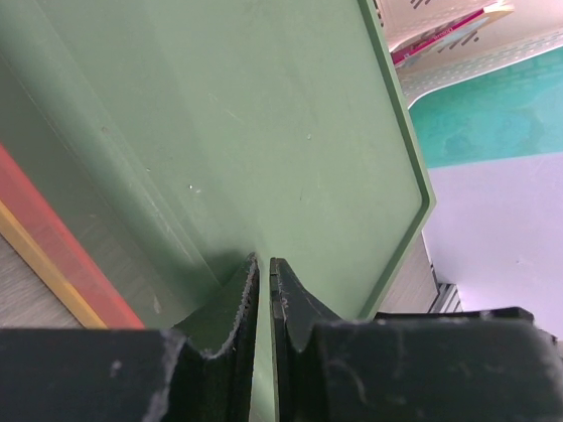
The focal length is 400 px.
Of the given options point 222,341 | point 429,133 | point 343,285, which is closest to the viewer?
point 222,341

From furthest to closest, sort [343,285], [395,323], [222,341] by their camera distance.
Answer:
[343,285], [222,341], [395,323]

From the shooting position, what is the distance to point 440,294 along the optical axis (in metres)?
0.823

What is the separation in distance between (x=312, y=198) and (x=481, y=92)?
1.676 ft

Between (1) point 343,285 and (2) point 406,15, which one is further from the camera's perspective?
(2) point 406,15

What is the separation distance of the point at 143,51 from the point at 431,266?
2.755 feet

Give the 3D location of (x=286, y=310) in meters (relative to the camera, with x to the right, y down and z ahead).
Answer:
(0.001, 0.023, 0.090)

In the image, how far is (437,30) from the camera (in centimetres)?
53.6

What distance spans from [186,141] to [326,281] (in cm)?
9.6

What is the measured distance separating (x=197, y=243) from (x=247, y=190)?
3.1 cm

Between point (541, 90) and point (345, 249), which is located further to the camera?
point (541, 90)

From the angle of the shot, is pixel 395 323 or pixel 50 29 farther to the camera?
pixel 50 29

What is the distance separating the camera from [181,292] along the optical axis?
134 mm

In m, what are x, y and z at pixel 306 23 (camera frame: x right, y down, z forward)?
(0.012, -0.088, 0.186)

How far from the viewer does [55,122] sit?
105 mm

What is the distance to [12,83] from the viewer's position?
0.102 meters

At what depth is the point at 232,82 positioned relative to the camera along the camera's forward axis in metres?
0.151

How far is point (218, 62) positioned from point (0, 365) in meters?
0.133

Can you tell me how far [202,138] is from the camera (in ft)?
0.458

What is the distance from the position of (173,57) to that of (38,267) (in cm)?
23.0

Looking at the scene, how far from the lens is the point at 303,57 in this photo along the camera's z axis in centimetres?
18.3

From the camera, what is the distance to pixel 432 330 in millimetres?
34

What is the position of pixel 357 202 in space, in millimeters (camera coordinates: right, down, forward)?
(40, -4, 211)
